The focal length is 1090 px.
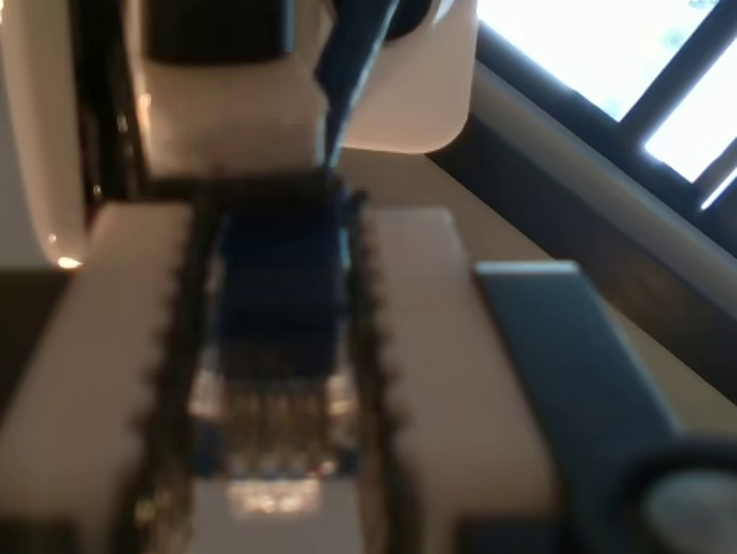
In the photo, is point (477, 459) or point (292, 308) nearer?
point (477, 459)

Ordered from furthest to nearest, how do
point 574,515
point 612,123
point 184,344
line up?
point 612,123 → point 184,344 → point 574,515

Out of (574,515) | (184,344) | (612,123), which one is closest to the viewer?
(574,515)

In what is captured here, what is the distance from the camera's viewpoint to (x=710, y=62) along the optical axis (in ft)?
7.93

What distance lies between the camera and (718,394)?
245.3cm

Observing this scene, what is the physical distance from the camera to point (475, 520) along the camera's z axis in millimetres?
78

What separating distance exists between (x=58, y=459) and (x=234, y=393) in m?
0.02

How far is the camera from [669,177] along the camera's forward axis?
7.908 feet

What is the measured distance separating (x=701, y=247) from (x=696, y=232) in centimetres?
4.3

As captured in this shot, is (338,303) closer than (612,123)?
Yes

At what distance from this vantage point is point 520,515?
0.252ft

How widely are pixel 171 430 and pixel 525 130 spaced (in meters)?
2.31

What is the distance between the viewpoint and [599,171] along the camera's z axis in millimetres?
2338

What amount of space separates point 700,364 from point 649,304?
0.17 metres

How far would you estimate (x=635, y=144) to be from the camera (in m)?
2.44

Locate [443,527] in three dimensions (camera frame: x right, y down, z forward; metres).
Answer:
(0.005, 0.017, 0.077)

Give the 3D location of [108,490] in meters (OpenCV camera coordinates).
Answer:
(-0.019, 0.015, 0.079)

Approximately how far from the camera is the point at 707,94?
242.6cm

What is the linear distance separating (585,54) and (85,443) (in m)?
2.58

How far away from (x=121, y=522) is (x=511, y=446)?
0.03 metres

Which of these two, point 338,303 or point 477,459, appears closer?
point 477,459

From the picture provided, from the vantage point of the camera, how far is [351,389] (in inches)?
3.79

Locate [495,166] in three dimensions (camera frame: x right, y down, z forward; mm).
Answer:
(275, -241, 2396)
